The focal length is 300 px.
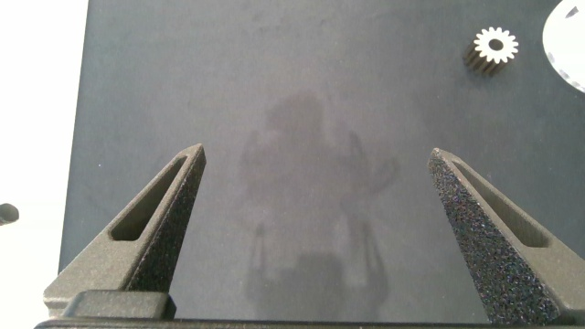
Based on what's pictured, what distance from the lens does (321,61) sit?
13.42 inches

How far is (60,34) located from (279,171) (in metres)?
0.338

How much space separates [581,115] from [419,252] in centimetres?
22.5

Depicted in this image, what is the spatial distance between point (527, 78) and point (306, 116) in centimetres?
24.4

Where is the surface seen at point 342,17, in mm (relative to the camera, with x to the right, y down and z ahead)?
(60, -175, 354)

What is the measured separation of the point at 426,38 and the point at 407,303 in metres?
0.286

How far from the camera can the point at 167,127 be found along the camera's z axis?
332 mm

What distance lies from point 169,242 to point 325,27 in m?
0.333

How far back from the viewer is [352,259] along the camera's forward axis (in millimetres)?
285

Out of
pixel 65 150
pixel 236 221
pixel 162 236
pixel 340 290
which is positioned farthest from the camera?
pixel 65 150

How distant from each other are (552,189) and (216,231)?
1.104 ft

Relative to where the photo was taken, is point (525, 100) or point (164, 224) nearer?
point (164, 224)

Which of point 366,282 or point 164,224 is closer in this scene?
point 164,224

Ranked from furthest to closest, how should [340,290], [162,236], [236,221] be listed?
[236,221] → [340,290] → [162,236]

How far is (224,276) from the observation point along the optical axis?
0.950 ft

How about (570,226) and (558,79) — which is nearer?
(570,226)

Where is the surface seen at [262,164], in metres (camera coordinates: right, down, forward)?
(-0.031, 0.001, 0.315)

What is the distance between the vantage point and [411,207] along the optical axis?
0.294 metres

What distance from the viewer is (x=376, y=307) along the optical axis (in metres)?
0.274

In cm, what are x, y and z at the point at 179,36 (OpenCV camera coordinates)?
(-13.8, -15.7, 36.2)

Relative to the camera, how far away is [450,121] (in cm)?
31.3

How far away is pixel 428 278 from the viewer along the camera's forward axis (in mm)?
277

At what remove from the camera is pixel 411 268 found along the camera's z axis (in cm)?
28.0
